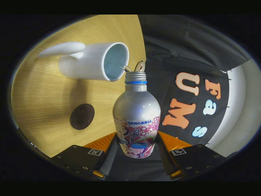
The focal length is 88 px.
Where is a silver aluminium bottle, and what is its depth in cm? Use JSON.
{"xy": [136, 114], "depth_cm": 9.8}
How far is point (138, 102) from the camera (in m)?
0.10
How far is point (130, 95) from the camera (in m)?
0.11
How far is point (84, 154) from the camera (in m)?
0.06
